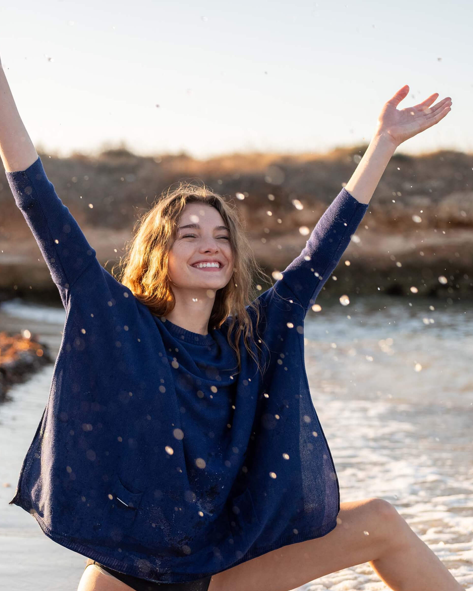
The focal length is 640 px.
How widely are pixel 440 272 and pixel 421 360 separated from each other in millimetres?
16168

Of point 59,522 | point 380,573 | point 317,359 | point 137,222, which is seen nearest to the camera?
point 59,522

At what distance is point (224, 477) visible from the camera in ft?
7.43

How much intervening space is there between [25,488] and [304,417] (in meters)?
1.03

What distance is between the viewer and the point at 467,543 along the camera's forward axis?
3787 mm

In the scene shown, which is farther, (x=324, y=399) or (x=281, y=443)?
(x=324, y=399)

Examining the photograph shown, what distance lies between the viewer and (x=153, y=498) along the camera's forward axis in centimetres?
215

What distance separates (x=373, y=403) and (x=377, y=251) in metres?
20.1

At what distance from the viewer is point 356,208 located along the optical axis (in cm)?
257

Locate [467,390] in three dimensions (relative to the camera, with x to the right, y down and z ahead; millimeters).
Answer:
(3295, 1360, 9113)

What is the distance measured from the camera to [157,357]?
2.26 metres

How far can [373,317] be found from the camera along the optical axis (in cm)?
1819

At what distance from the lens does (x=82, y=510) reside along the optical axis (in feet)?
6.87

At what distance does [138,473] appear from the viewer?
2.15 m

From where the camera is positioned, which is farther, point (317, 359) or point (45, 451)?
point (317, 359)

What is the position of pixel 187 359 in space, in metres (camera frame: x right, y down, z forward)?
(-0.18, 0.24, 2.35)

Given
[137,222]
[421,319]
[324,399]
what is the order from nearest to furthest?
1. [137,222]
2. [324,399]
3. [421,319]

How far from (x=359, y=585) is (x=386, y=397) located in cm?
551

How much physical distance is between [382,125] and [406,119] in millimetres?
108

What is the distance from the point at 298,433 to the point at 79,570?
1554 mm

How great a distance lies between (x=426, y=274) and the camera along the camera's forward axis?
87.4 ft

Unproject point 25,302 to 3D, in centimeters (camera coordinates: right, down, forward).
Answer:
(-676, 22, 2030)

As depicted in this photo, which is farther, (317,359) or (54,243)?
(317,359)
